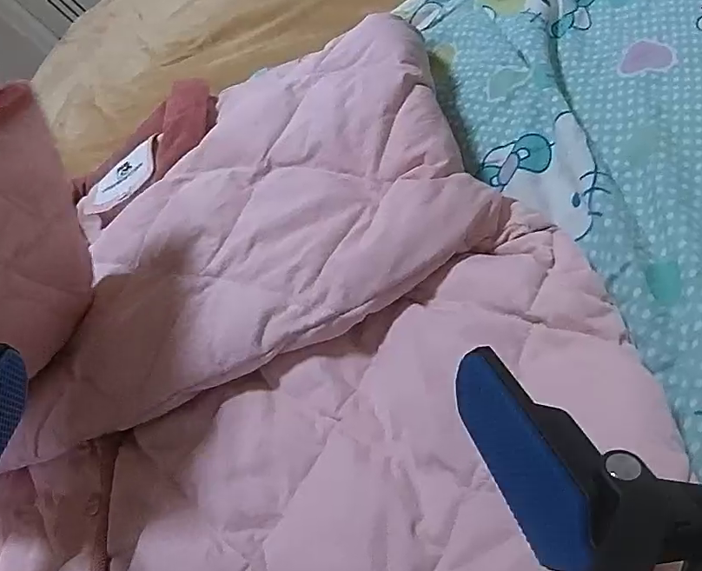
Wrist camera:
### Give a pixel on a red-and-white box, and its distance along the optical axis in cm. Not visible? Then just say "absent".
absent

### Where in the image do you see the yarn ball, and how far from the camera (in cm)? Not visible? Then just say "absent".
absent

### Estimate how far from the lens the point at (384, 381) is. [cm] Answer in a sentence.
The point at (384, 381) is at a depth of 21.6 cm.

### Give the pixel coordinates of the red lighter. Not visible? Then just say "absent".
absent

